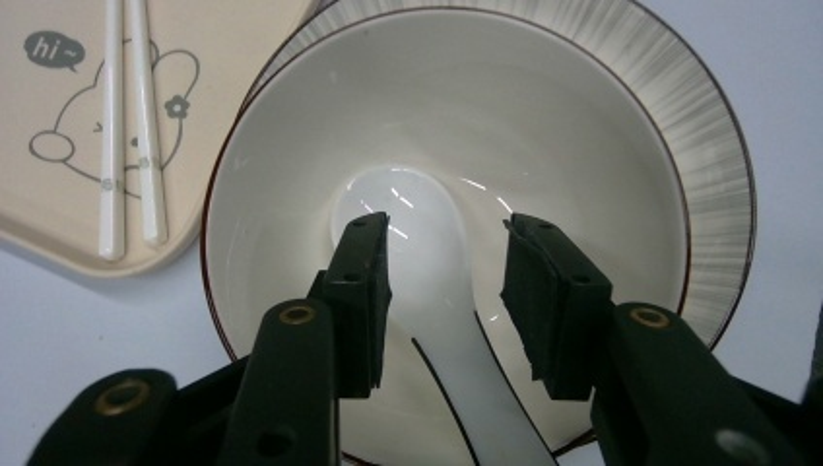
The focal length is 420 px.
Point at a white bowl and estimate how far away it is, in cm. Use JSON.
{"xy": [544, 101], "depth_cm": 12.4}
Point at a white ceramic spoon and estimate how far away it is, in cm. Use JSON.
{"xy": [429, 266], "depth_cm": 16.2}
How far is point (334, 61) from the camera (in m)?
0.115
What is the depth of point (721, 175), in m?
0.145
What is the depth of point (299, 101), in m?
0.117
